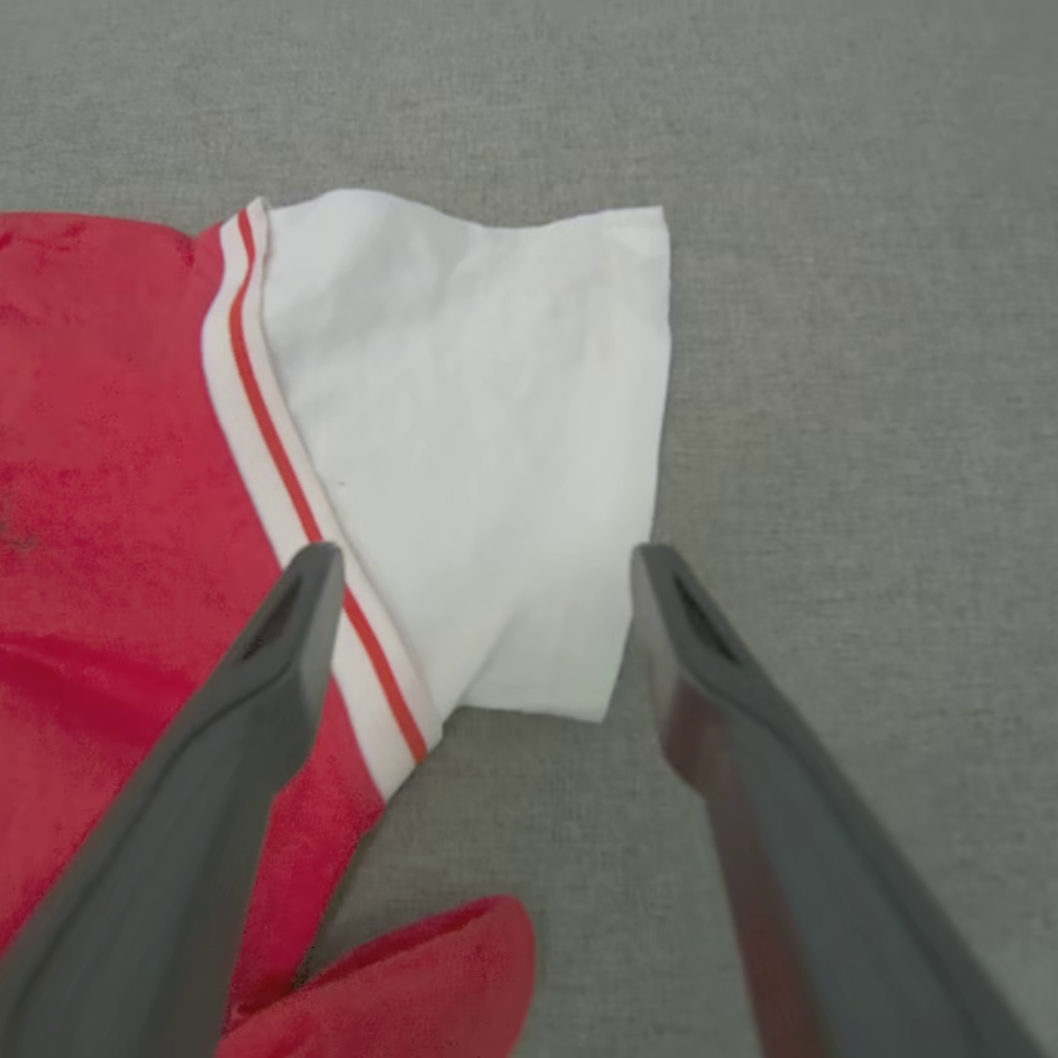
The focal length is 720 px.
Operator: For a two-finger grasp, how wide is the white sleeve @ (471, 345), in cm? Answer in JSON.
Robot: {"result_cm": 9}
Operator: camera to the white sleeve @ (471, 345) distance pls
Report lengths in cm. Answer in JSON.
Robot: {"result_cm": 19}
